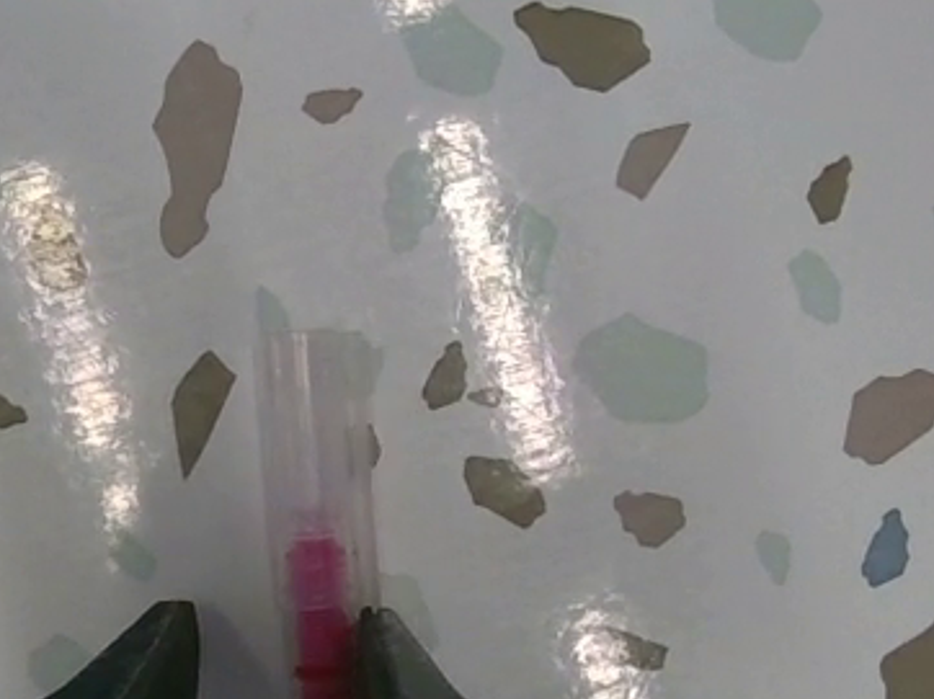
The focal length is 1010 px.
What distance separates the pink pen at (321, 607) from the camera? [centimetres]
15

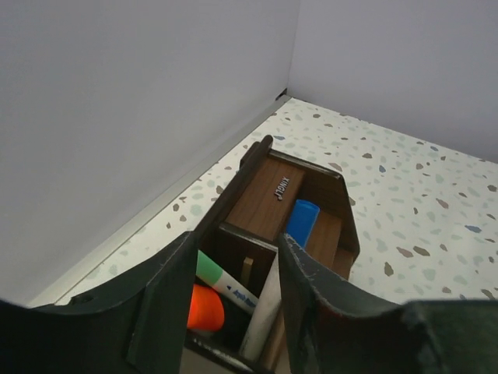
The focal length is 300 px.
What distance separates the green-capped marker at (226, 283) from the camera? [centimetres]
19

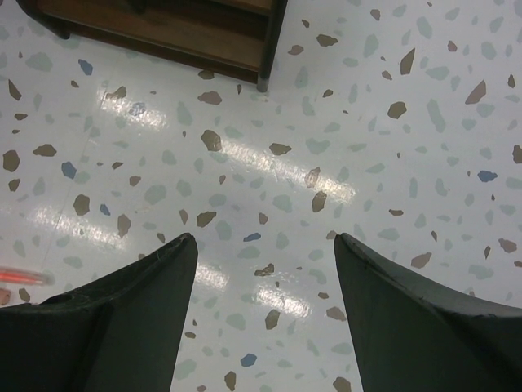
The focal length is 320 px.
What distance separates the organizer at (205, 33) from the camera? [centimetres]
24

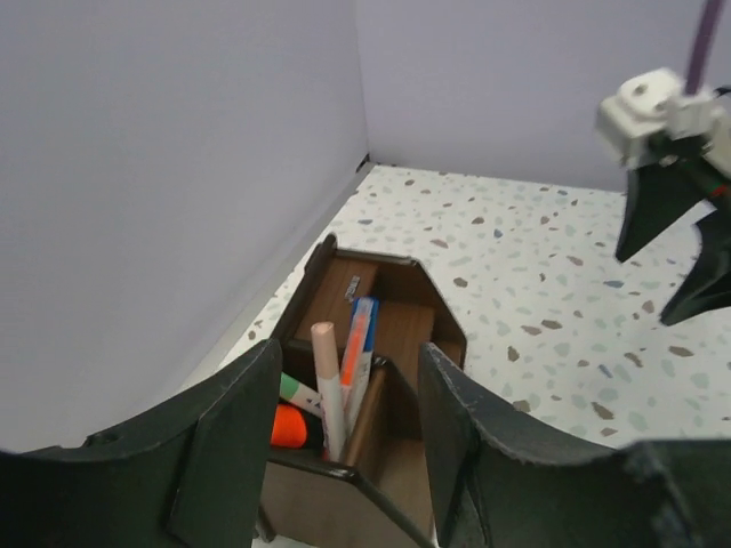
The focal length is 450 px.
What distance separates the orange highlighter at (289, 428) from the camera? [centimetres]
26

